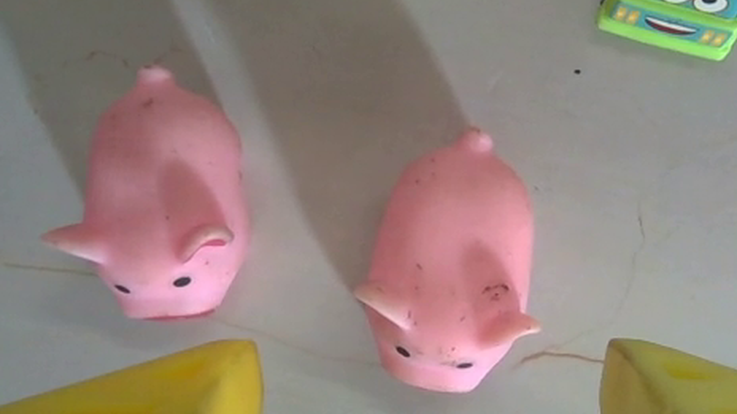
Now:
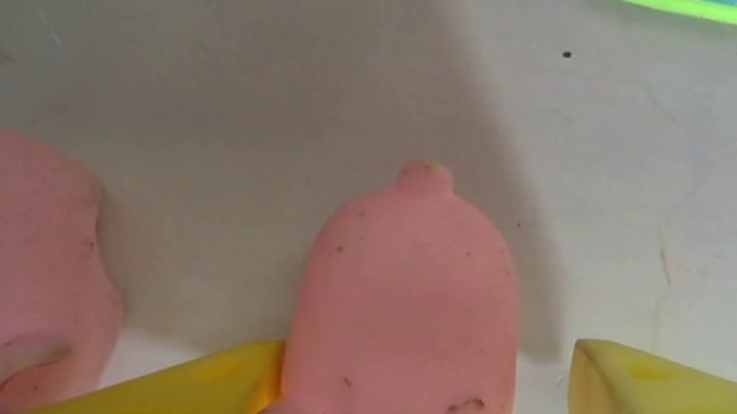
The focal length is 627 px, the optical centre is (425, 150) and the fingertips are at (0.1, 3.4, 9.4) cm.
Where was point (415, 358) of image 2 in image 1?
[465, 253]
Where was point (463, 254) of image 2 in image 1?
[499, 190]
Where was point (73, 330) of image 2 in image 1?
[233, 226]
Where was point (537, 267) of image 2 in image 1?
[548, 220]
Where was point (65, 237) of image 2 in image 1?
[230, 164]
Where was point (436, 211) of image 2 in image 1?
[482, 161]
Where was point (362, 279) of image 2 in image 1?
[432, 201]
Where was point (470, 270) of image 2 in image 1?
[504, 201]
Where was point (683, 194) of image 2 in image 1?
[657, 176]
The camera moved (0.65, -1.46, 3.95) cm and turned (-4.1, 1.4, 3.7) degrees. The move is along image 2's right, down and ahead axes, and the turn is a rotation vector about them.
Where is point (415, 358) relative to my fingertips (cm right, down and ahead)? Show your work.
Same point in image 1: (465, 253)
Lens distortion: small
Corrected for the turn = (465, 253) rotated by (4.1, -1.4, -3.7) degrees = (454, 205)
Shift in y = 205 - 358 = -153 px
Pixels from centre = 205 - 150 = 55 px
Depth = (focal length * move down - pixels from centre * move ahead) / shift = (627 * (-1.46) - 55 * 3.95) / (-153) = (-915.42 - 217.25) / (-153) = -1132.67 / (-153) = 7.4 cm
Right of the camera = (x - centre x) * depth / focal length = (415 - 425) * 7.4 / 627 = -0.1 cm
Down from the camera = (y - centre y) * depth / focal length = (358 - 150) * 7.4 / 627 = 2.5 cm
From the fingertips = (right, down, depth) - fingertips = (-0.1, 2.5, 7.4) - (0.1, 3.4, 9.4) = (-0.2, -0.9, -2.0) cm
Between the fingers? maybe
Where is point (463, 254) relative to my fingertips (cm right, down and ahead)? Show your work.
Same point in image 1: (499, 190)
Lens distortion: small
Corrected for the turn = (499, 190) rotated by (4.1, -1.4, -3.7) degrees = (484, 141)
Shift in y = 141 - 254 = -113 px
Pixels from centre = 141 - 150 = -9 px
Depth = (focal length * move down - pixels from centre * move ahead) / shift = (627 * (-1.46) - (-9) * 3.95) / (-113) = (-915.42 - (-35.55)) / (-113) = -879.87 / (-113) = 7.8 cm
Right of the camera = (x - centre x) * depth / focal length = (463 - 425) * 7.8 / 627 = 0.5 cm
Down from the camera = (y - centre y) * depth / focal length = (254 - 150) * 7.8 / 627 = 1.3 cm
From the fingertips = (right, down, depth) - fingertips = (0.5, 1.3, 7.8) - (0.1, 3.4, 9.4) = (0.4, -2.1, -1.6) cm
Between the fingers? no
